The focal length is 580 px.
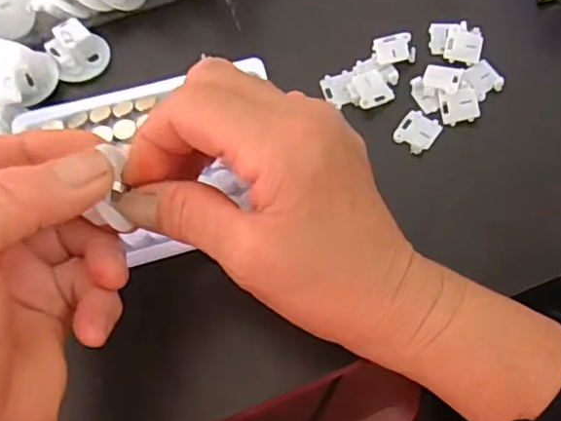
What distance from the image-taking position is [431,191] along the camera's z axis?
29.8 centimetres

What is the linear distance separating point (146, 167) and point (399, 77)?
154mm

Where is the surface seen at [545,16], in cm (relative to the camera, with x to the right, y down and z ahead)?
(15.7, -11.5, 34.0)

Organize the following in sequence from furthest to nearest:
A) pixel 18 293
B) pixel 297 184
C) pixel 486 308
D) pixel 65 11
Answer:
1. pixel 65 11
2. pixel 18 293
3. pixel 486 308
4. pixel 297 184

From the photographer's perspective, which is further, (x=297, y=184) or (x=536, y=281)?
(x=536, y=281)

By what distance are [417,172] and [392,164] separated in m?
0.014

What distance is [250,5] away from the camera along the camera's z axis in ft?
1.258

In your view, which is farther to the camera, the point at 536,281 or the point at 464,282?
the point at 536,281

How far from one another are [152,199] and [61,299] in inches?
2.37

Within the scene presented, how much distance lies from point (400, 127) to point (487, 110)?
4.8cm

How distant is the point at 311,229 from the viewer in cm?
20.3

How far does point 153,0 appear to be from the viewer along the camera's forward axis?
376 mm

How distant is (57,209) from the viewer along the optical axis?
0.718 feet

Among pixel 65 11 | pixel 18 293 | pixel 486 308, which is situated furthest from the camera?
pixel 65 11

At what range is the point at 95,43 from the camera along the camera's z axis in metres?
0.363

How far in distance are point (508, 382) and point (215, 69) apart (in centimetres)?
16.6

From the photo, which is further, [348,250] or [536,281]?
[536,281]

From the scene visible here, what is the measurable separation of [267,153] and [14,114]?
19.2 centimetres

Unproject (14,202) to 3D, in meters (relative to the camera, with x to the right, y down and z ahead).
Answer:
(-0.081, -0.001, 0.210)

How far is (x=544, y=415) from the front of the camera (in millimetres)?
214

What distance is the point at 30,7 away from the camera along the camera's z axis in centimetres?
37.2

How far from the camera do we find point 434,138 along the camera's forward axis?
1.016 feet

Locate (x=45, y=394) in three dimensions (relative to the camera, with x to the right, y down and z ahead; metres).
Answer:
(-0.082, 0.067, 0.224)
